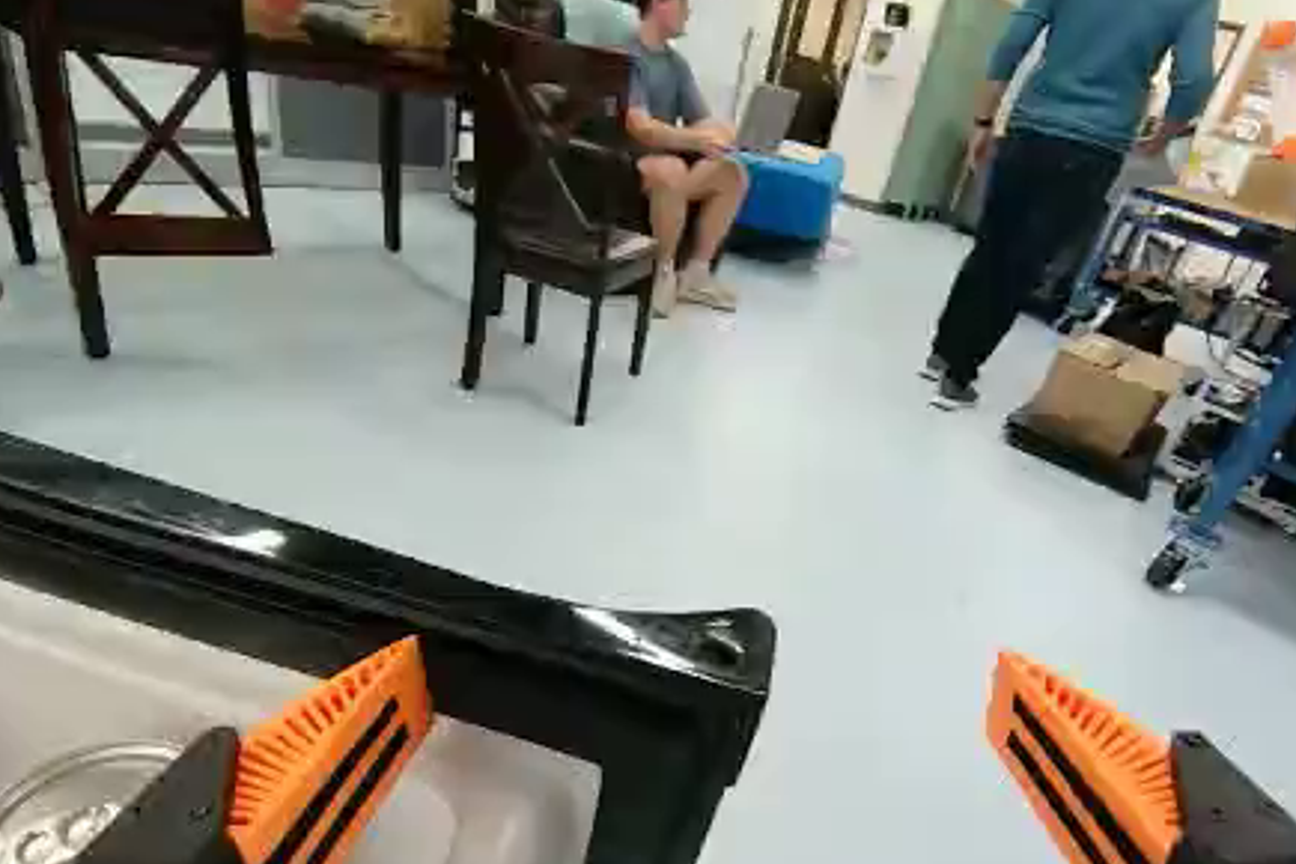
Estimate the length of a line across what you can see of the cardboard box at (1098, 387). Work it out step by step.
Real size ≈ 39.9 cm
Opposite edges: (1052, 363), (1154, 417)
Size in pixels = √((1154 - 1052)² + (417 - 363)²) = 115 px
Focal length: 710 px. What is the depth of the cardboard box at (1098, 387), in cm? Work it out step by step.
Distance = focal length · real size / size in pixels = 710 · 39.9 / 115 = 246.3 cm
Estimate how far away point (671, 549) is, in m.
1.567
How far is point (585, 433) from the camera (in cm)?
193.3
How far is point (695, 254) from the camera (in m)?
3.144
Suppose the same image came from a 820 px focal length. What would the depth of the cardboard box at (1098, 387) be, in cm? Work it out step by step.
Distance = focal length · real size / size in pixels = 820 · 39.9 / 115 = 284.5 cm
